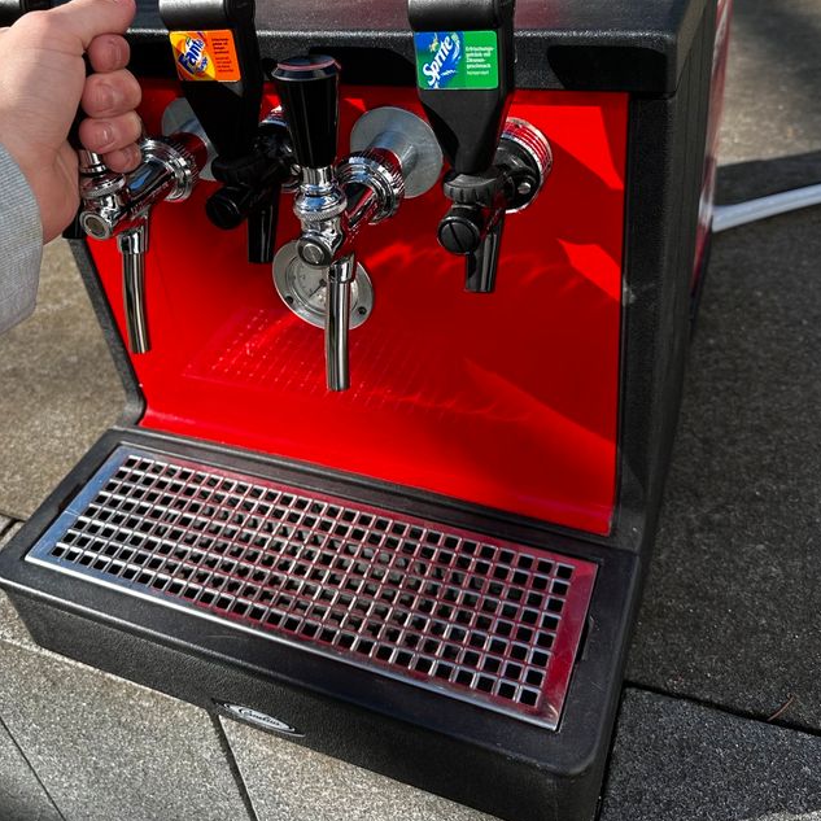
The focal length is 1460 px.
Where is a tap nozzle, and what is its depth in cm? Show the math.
Position in the image: (134, 213)
Endpoints: (129, 348), (160, 138)
Span in pixels = √((160 − 129)² + (348 − 138)²) = 212 px
Actual span ≈ 11.9 cm
Distance from the camera = focal length × actual span ÷ span in pixels = 1460 × 11.9 ÷ 212 = 82.0 cm
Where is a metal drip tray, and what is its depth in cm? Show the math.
Position in the image: (331, 579)
Endpoints: (66, 509), (576, 645)
Span in pixels = √((576 − 66)² + (645 − 509)²) = 528 px
Actual span ≈ 31.0 cm
Distance from the camera = focal length × actual span ÷ span in pixels = 1460 × 31.0 ÷ 528 = 85.7 cm
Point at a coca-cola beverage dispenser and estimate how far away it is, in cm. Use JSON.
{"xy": [396, 269], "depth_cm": 83.8}
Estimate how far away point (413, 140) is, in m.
0.780
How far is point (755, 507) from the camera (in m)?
0.948
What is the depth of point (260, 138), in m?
0.782
